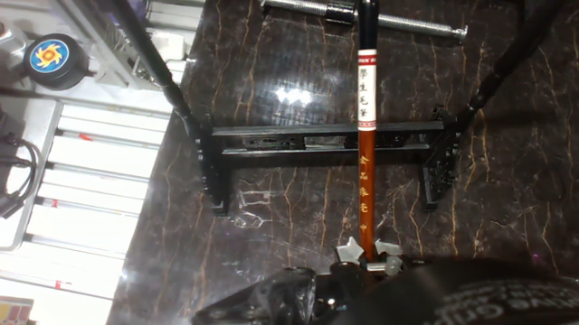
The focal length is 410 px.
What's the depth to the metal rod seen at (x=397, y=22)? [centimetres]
55.6
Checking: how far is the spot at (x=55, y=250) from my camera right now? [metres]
0.471
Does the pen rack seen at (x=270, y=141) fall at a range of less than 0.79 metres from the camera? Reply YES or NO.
YES.
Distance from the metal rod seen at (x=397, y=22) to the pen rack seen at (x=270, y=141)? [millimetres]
281
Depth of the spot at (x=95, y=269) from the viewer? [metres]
0.462
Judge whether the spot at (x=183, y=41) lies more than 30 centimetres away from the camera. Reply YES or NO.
YES.
